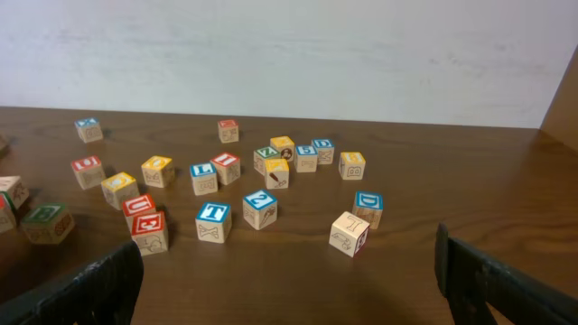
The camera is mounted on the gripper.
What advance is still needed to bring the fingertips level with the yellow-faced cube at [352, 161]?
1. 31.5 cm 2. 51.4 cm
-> 1.
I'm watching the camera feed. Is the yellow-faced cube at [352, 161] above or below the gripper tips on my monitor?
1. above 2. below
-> 1.
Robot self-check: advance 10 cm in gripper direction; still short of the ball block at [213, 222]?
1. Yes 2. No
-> 1.
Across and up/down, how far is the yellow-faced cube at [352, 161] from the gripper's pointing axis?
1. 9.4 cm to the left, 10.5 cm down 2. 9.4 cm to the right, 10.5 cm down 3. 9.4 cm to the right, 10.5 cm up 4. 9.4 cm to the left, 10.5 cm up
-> 2.
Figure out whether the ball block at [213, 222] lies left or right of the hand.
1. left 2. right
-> 1.
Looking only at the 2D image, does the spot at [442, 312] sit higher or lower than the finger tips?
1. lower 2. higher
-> 1.
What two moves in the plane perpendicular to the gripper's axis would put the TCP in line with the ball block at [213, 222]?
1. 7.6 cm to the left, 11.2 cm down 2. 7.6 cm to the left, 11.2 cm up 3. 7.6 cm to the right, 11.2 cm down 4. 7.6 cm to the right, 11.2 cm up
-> 1.
